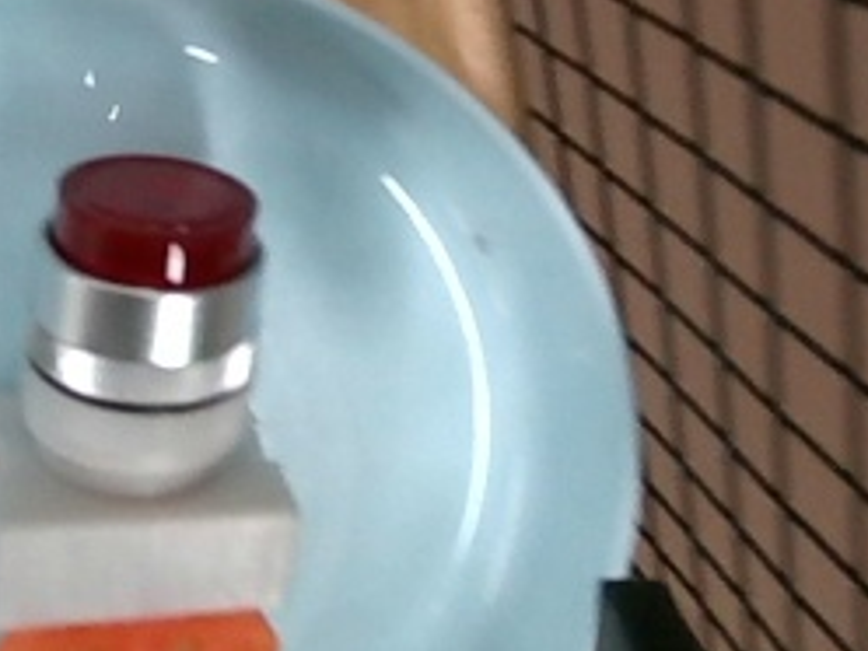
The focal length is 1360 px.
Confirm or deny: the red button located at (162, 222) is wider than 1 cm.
yes

